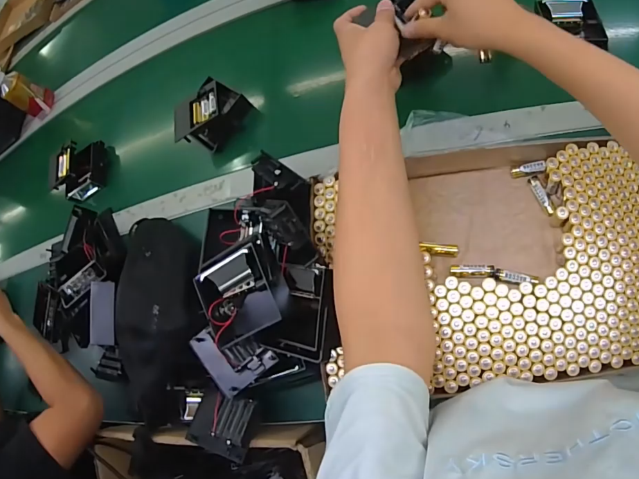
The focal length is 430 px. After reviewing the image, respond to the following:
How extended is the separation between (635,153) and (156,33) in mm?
802

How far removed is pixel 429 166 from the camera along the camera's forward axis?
1.484 feet

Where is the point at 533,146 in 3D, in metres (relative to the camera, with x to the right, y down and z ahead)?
(0.238, -0.109, 0.429)

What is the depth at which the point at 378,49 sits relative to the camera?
404 mm

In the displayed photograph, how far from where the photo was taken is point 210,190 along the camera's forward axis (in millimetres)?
609

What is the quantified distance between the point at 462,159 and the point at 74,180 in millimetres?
689

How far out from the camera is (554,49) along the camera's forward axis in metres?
0.30

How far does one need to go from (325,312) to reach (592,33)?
50.5cm

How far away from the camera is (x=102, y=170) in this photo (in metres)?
0.71

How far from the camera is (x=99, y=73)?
2.610 feet

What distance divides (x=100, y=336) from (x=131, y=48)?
558 millimetres

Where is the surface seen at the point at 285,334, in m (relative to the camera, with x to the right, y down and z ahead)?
(-0.040, 0.104, 0.468)

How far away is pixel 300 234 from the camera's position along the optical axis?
0.41 m

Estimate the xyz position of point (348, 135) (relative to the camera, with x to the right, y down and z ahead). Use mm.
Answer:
(26, -101, 406)

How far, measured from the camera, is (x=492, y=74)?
535 mm

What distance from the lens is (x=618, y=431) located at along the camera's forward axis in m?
0.21
